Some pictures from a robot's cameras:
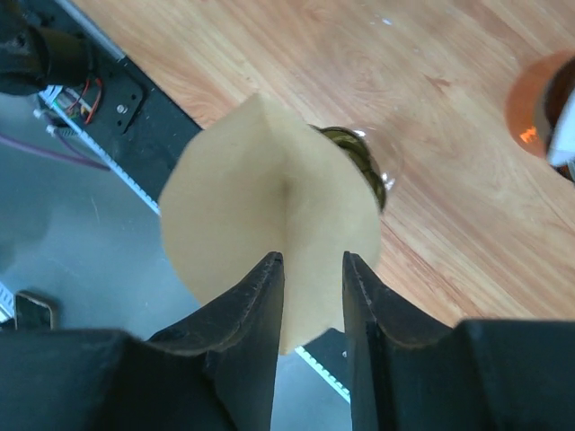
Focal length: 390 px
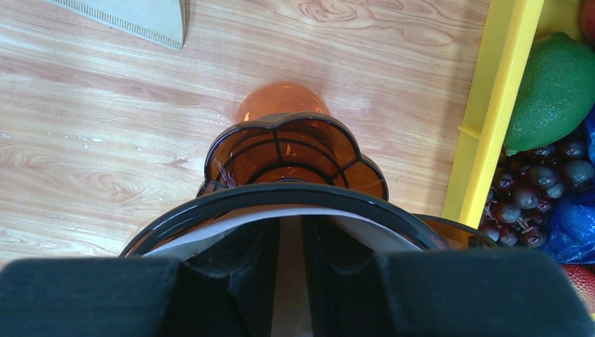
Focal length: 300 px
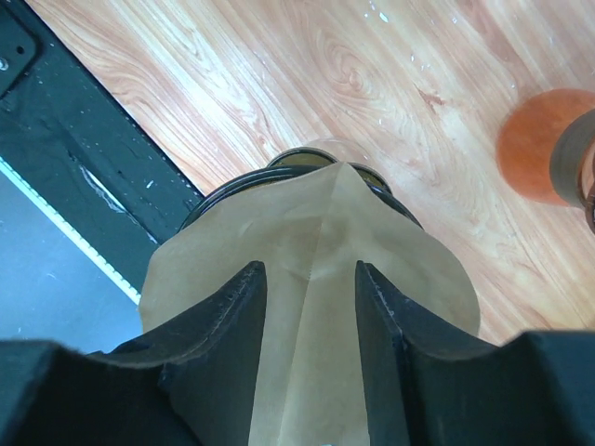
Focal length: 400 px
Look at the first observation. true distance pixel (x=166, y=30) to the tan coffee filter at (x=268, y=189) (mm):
321
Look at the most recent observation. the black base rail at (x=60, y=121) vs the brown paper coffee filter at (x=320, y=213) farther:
black base rail
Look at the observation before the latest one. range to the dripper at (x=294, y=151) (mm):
130
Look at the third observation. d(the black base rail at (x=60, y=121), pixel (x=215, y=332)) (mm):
355
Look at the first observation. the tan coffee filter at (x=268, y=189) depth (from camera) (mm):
210
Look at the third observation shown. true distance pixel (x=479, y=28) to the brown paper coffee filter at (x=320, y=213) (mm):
251
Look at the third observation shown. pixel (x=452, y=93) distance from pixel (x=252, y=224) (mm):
245
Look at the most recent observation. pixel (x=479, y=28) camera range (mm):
298
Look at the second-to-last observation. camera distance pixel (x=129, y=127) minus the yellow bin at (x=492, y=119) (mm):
53
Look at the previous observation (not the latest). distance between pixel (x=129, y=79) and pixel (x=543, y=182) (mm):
353
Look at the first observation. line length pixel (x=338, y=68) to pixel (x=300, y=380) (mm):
379
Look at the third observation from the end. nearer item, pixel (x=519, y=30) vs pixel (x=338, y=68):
pixel (x=519, y=30)
